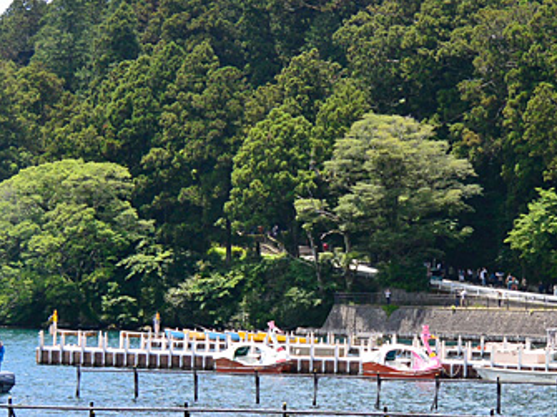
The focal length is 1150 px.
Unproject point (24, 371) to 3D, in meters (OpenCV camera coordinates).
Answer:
(-13.31, 8.57, 61.15)

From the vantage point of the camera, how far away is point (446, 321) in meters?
78.9

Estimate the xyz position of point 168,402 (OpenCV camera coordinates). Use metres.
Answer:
(-4.49, 7.99, 47.32)

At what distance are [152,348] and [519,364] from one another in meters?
21.2

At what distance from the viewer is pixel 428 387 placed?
52.4 metres

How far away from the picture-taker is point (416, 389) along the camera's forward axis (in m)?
51.5

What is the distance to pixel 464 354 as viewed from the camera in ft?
184

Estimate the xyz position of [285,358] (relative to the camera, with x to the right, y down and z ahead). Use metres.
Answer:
(0.33, 7.54, 57.70)

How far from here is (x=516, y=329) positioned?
7553cm

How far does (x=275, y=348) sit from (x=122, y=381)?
795 cm

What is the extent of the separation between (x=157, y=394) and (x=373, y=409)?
11.3 meters

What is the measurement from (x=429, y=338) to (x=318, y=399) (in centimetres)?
1443

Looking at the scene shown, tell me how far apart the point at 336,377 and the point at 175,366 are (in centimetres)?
949

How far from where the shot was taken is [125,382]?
55.8 meters

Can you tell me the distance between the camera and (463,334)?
7758cm

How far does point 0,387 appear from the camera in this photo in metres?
46.9

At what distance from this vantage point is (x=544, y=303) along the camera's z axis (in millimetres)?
76920

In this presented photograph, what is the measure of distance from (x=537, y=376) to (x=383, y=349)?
27.9 ft
